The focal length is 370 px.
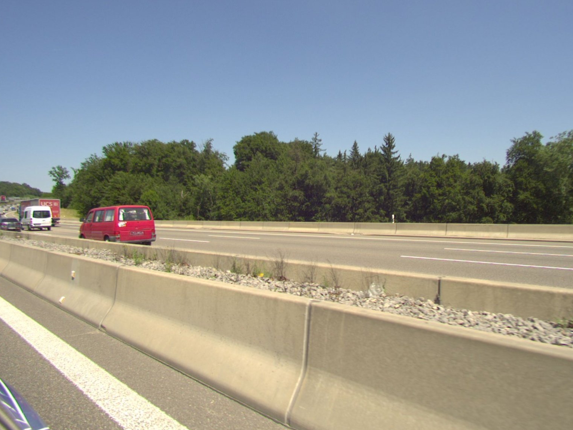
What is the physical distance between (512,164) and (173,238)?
262 ft

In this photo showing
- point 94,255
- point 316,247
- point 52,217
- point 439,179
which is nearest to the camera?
point 94,255

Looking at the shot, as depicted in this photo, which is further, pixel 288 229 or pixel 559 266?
pixel 288 229

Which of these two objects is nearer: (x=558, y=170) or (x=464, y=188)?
(x=558, y=170)

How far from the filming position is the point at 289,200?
7787 centimetres

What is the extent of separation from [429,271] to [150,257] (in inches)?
263

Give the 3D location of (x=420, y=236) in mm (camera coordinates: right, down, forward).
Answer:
(8549, 1363, 23268)

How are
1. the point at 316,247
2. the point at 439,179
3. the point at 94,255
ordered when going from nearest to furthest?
the point at 94,255 → the point at 316,247 → the point at 439,179

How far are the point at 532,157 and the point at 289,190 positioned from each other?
156 ft

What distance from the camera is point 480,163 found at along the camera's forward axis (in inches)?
2862

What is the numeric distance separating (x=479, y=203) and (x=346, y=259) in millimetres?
65574

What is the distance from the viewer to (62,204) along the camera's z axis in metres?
53.9

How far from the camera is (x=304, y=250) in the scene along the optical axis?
1617cm

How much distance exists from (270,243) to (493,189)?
6309cm

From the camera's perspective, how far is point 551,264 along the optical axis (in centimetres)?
1026

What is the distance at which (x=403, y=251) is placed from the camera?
1459cm

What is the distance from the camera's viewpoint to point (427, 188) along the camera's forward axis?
7659cm

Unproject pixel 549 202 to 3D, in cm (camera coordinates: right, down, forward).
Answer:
(4909, -216, 6701)

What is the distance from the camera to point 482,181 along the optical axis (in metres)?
69.6

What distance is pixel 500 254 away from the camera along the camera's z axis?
1288 cm

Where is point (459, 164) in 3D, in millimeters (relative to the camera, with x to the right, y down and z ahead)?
(36743, -10297, 77341)

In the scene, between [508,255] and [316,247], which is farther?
[316,247]

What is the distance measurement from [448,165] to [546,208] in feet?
63.4
